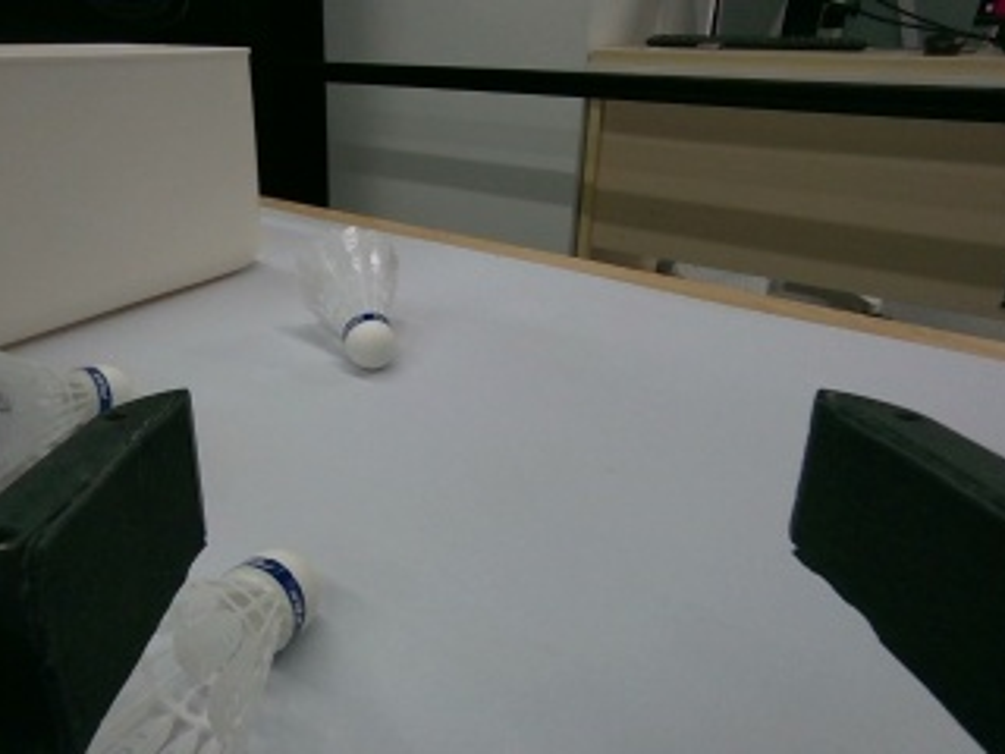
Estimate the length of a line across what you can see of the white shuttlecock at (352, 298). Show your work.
Real span ≈ 4.8 cm
Edge pixels: (306, 298), (391, 298)
Span in pixels = 391 − 306 = 85 px
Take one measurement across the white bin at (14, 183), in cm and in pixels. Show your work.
Real span ≈ 14.9 cm
Edge pixels: (12, 49), (15, 341)
Span in pixels = √((15 − 12)² + (341 − 49)²) = 292 px
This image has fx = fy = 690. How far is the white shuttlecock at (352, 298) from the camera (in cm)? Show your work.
Depth = focal length × real span / span in pixels = 690 × 4.8 / 85 = 39.0 cm
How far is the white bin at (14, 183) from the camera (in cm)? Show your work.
Depth = focal length × real span / span in pixels = 690 × 14.9 / 292 = 35.2 cm
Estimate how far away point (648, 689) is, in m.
0.184
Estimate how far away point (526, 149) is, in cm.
155.0
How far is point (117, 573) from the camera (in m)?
0.076
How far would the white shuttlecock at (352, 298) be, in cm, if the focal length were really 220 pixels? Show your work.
Depth = focal length × real span / span in pixels = 220 × 4.8 / 85 = 12.4 cm
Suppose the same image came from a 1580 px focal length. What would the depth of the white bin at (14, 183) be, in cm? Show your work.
Depth = focal length × real span / span in pixels = 1580 × 14.9 / 292 = 80.6 cm
